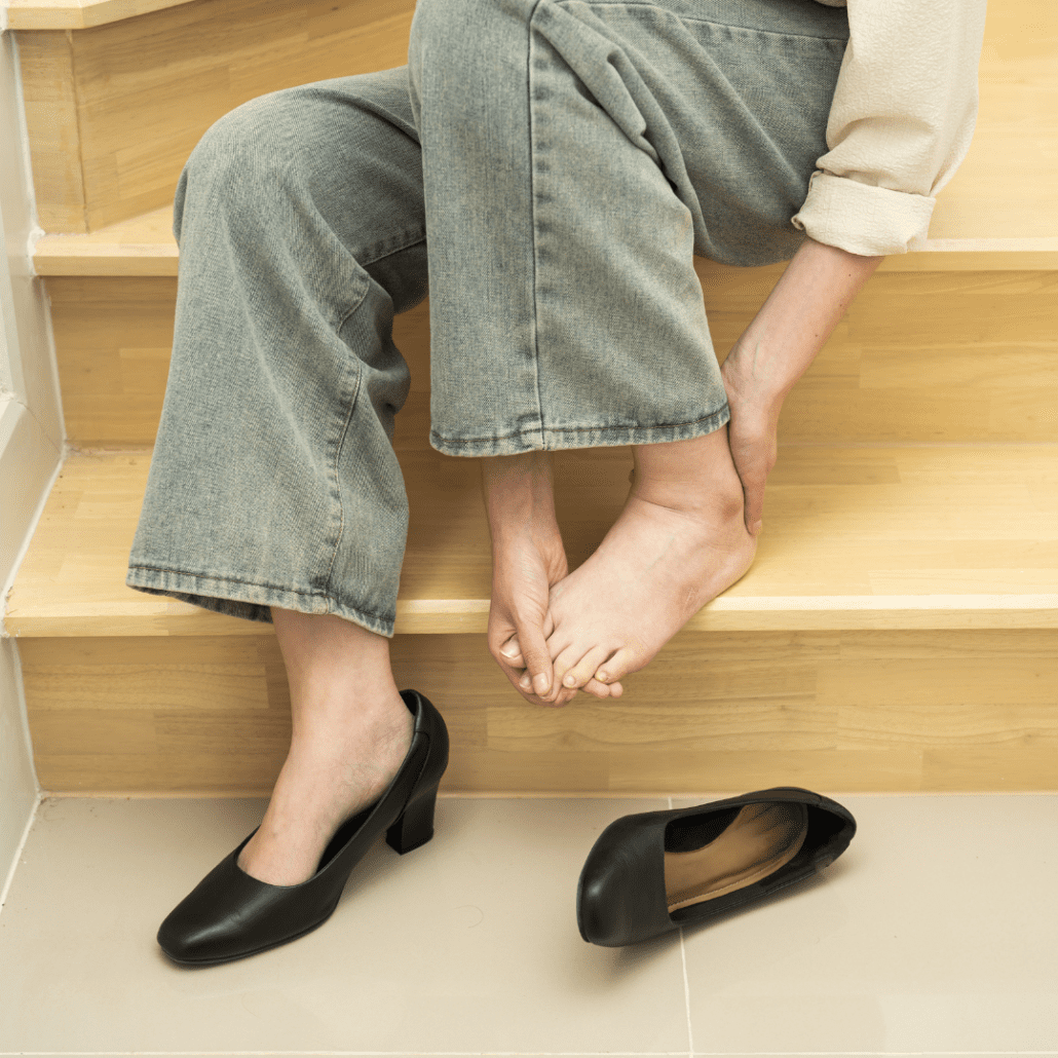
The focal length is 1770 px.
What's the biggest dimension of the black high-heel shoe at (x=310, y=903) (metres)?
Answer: 0.25
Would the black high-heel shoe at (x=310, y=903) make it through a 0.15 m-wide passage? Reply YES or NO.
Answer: YES
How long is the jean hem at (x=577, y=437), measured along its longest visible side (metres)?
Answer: 0.20
